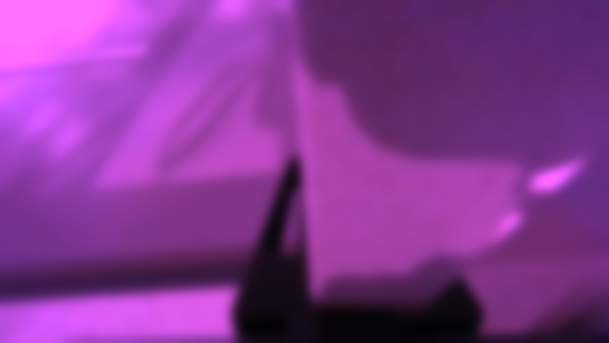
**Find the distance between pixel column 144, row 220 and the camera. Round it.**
9 inches

